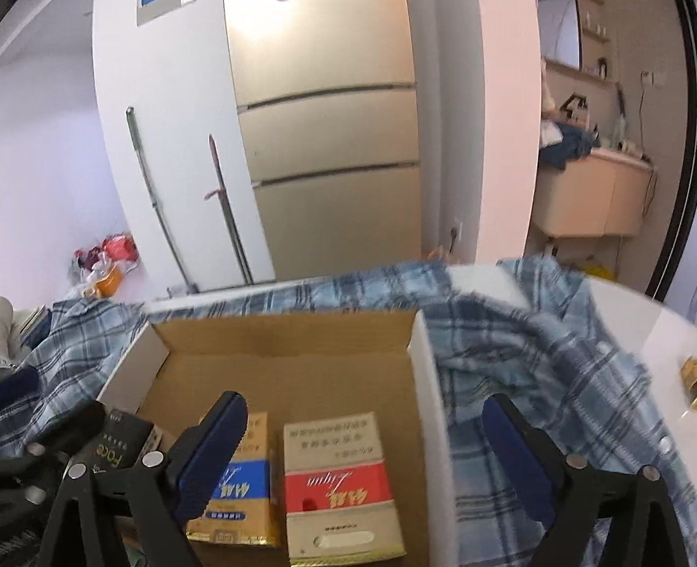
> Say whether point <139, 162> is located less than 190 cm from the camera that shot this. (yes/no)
yes
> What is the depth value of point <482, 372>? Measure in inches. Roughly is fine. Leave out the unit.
8
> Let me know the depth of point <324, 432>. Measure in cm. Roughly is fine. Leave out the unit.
16
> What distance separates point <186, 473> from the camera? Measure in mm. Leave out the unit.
60
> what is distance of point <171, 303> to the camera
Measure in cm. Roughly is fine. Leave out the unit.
34
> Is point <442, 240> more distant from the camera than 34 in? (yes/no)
yes
